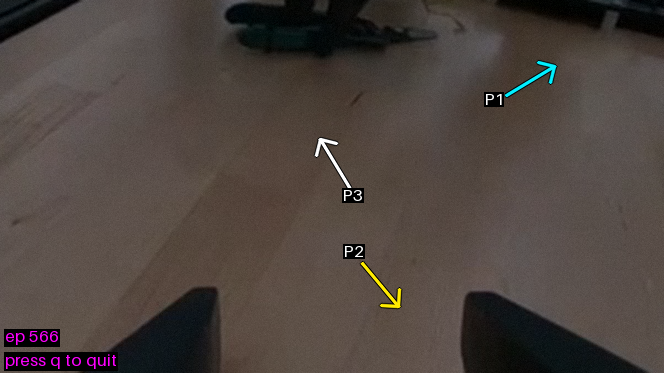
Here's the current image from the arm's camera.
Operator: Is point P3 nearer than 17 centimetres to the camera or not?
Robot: no
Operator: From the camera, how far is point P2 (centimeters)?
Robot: 30.3 centimetres
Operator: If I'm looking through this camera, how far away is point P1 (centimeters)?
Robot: 55.9 centimetres
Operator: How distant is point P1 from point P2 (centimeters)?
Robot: 32.5 centimetres
